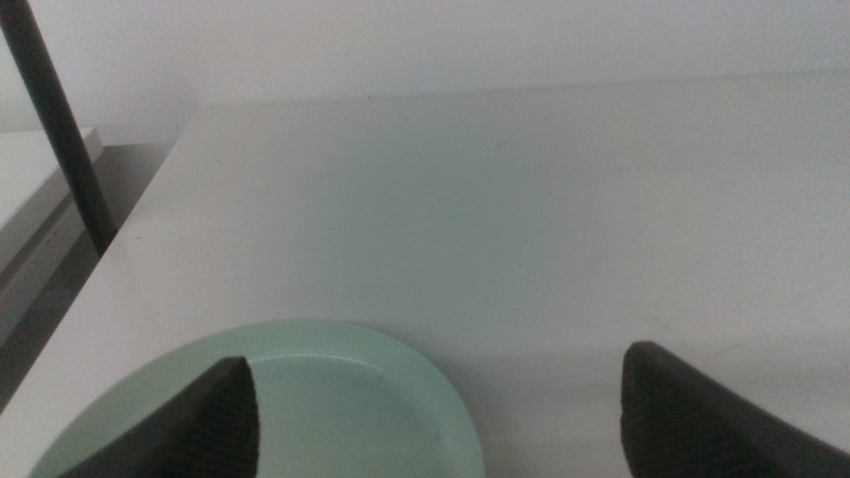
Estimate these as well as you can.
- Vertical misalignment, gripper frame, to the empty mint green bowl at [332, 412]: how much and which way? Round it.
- down 0.11 meters
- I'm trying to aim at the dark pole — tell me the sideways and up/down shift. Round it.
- left 0.23 meters, up 0.00 meters
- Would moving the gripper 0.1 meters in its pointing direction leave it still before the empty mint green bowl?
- yes
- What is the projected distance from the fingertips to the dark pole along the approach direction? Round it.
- 0.28 meters
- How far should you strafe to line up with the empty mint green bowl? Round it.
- left 0.05 meters
